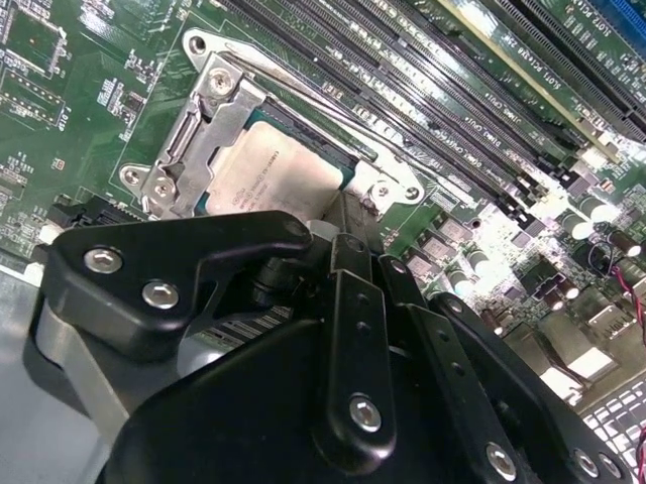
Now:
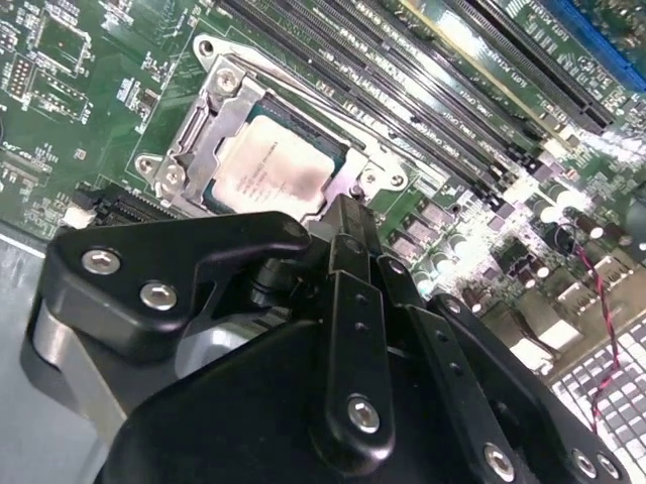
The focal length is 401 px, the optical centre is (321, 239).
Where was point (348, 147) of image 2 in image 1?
[358, 159]
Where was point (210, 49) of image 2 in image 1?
[202, 46]
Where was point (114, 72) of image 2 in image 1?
[94, 72]
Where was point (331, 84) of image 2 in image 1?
[340, 85]
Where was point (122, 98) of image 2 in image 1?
[103, 102]
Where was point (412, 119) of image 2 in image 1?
[430, 125]
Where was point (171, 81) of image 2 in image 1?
[158, 82]
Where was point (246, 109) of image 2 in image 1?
[244, 115]
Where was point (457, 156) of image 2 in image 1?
[480, 167]
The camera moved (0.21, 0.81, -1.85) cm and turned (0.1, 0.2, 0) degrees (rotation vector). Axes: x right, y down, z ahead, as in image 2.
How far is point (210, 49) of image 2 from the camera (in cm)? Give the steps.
In image 1: (202, 46)
Lens distortion: small
With the camera's turn undone = (202, 46) rotated by (-0.1, -0.2, 0) degrees = (201, 47)
Disparity in x = 201 - 210 = -9 px, too small to triangulate
Depth by eye ≈ 15.4 cm
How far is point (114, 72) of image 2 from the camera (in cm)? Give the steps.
In image 1: (94, 72)
Lens distortion: small
With the camera's turn undone = (94, 72) rotated by (-0.1, -0.2, 0) degrees = (92, 72)
Disparity in x = 92 - 114 = -22 px
Pixels from centre = 92 - 321 = -229 px
Depth = (focal length × move right - pixels from centre × move ahead) / disparity = (401 × 0.21 - (-229) × (-1.85)) / (-22) = (84.21 - 423.65) / (-22) = -339.44 / (-22) = 15.4 cm
